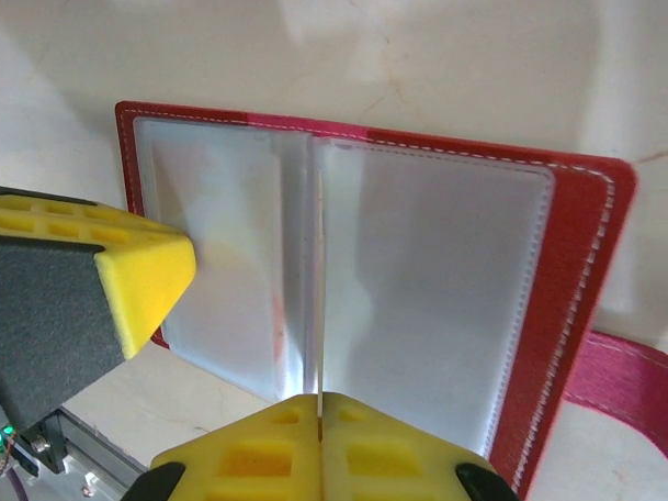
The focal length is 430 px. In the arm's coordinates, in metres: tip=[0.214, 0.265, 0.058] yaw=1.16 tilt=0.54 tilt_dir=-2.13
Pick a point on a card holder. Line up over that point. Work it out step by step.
Card holder: at (580, 329)
Where the gripper would land: (397, 326)
Gap right in the picture: about 0.045 m
Gap up in the picture: about 0.015 m
Picture right, in the arm's axes = (cos(yaw), sin(yaw)) = (cos(1.16), sin(1.16)) = (0.399, 0.917)
Picture up, in the arm's axes = (-sin(yaw), cos(yaw)) = (-0.917, 0.399)
Move = gap right * picture right + gap up * picture up = 0.045 * (0.399, 0.917) + 0.015 * (-0.917, 0.399) = (0.004, 0.047) m
Goal = tip + move = (0.214, 0.265) + (0.004, 0.047) = (0.218, 0.312) m
Distance to move = sqrt(0.004^2 + 0.047^2) = 0.047 m
Lined up already (within 0.02 m)? 0.047 >= 0.02, so no
